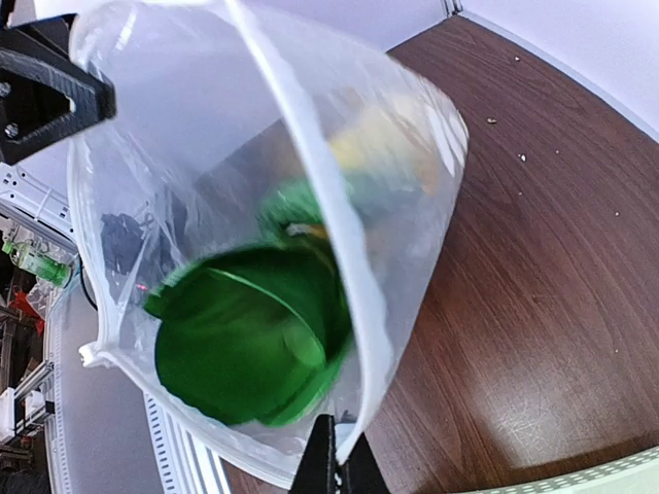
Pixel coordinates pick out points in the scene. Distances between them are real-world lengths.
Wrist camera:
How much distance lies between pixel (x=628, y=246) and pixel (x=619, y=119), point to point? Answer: 19.4 cm
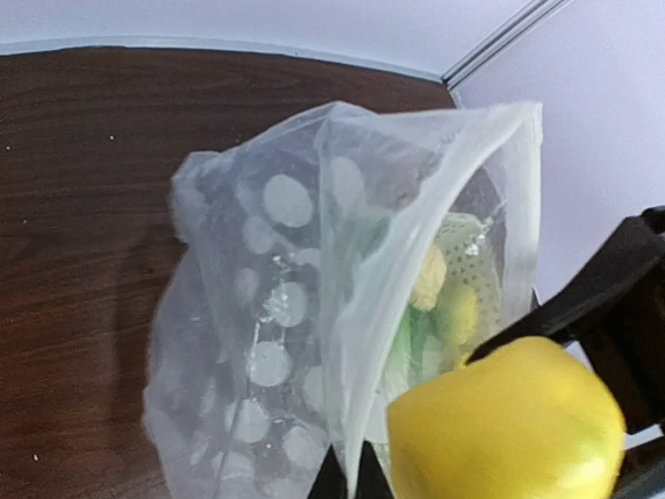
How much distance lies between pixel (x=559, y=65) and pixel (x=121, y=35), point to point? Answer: 69.8 cm
